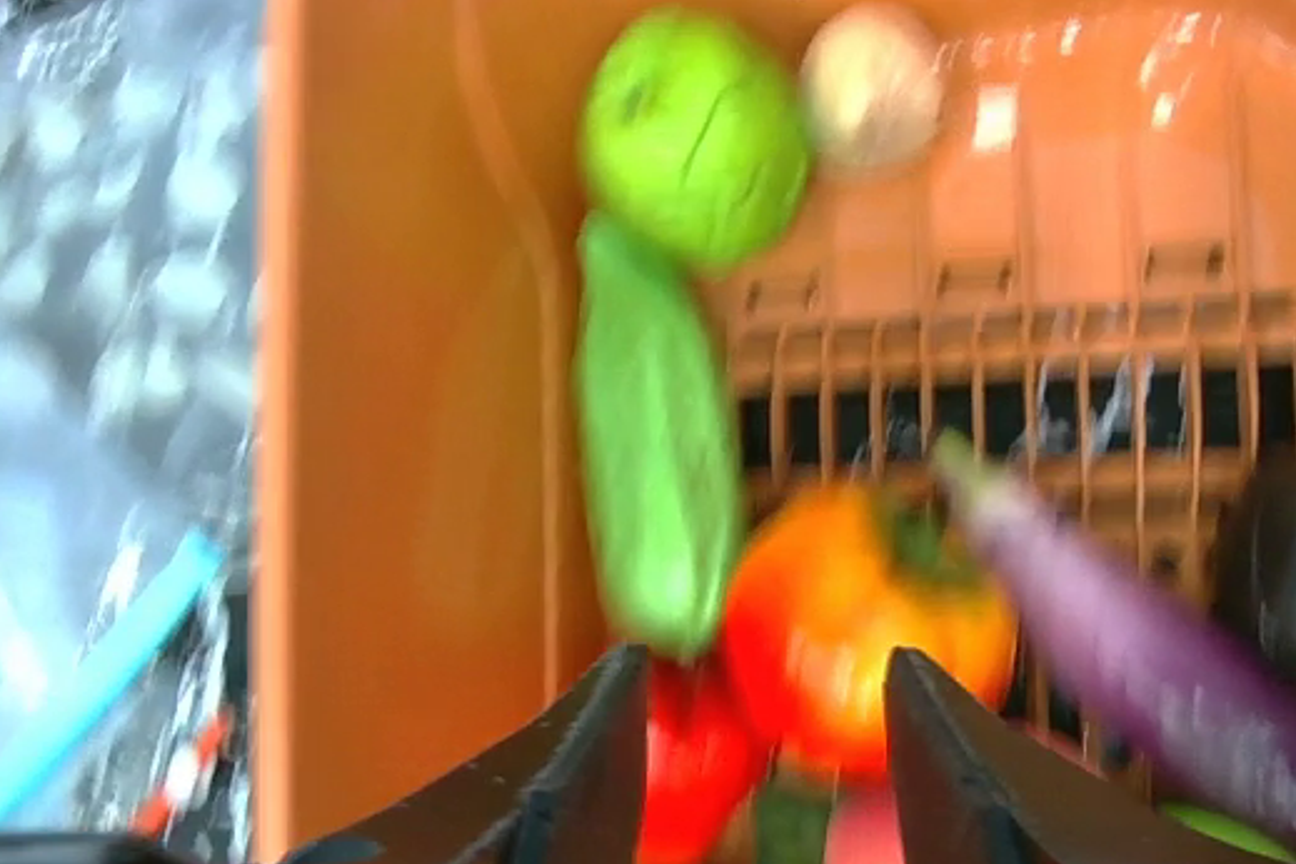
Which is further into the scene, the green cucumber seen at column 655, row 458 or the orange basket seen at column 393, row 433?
My answer is the green cucumber.

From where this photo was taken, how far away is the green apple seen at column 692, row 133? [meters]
About 0.266 meters from the camera.

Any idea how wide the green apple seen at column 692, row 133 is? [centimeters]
I'd put it at 6.8 centimeters.

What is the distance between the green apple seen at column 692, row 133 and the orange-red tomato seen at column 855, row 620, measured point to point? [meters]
Roughly 0.139 meters in a straight line.

